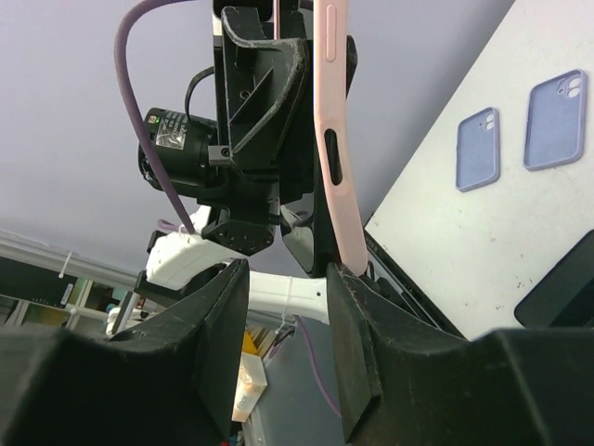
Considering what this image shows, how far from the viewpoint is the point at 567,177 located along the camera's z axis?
49.1 centimetres

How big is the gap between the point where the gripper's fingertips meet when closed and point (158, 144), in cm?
18.0

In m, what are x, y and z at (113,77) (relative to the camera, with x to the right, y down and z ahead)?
(-0.301, -0.239, 0.600)

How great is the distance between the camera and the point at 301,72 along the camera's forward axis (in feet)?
0.439

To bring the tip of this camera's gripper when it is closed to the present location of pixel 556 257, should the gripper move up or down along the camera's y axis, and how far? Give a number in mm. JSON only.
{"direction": "down", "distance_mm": 28}

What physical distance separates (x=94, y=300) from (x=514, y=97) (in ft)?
9.454

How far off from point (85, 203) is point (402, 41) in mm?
684

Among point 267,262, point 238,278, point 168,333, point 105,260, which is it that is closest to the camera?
point 168,333

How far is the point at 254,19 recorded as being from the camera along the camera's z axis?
0.689 ft

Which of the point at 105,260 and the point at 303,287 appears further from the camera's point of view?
the point at 105,260

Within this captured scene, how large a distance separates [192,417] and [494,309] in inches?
21.44

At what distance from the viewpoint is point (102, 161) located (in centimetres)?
65.4

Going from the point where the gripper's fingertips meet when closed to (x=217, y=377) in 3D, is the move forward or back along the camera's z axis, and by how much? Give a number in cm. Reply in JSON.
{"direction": "back", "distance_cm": 6.4}

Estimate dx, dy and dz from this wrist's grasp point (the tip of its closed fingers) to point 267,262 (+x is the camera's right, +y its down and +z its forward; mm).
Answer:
(-62, 78, 722)

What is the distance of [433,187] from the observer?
2.290 feet

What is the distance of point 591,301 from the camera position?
1.351 feet

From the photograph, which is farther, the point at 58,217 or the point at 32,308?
the point at 32,308

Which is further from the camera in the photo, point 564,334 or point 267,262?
point 267,262

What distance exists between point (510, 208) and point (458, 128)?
0.211 m

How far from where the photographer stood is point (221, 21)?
0.677ft

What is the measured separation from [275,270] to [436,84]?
0.551 meters

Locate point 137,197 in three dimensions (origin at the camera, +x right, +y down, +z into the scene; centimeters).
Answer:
(-30.1, -4.6, 69.7)

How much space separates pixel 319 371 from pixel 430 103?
0.623 metres

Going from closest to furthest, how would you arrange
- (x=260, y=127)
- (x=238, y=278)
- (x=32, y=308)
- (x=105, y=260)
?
(x=238, y=278) → (x=260, y=127) → (x=105, y=260) → (x=32, y=308)

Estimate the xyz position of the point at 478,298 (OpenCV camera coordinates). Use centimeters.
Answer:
(27.3, 11.4, 54.0)

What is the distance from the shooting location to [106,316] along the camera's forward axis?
267.1cm

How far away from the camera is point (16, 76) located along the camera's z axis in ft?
1.865
